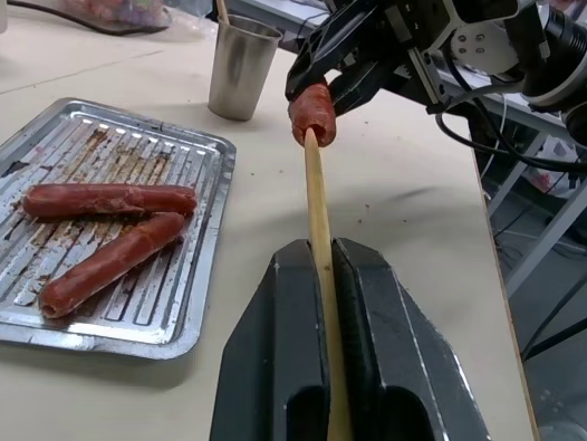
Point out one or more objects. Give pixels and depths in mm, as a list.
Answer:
- wooden skewer (316,216): 103 mm

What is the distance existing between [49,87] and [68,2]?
0.235 meters

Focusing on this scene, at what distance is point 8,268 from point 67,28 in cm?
42.8

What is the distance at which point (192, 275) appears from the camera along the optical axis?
232 mm

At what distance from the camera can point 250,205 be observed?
0.317 m

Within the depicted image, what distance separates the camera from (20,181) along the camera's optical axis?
25.4 cm

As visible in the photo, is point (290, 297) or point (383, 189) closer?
point (290, 297)

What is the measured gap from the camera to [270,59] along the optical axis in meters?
0.420

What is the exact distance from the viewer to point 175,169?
31.8cm

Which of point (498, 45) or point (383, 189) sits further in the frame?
point (383, 189)

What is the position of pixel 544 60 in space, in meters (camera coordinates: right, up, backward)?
(0.127, 0.081, -0.223)

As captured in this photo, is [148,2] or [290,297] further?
[148,2]

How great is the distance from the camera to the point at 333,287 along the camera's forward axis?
84 mm

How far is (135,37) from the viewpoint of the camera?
56.9cm

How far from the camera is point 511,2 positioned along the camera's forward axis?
0.194 m

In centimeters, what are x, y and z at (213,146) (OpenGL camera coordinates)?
(-6.6, 6.0, -35.9)

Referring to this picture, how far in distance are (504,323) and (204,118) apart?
310 mm

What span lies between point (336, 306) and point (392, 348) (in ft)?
0.061
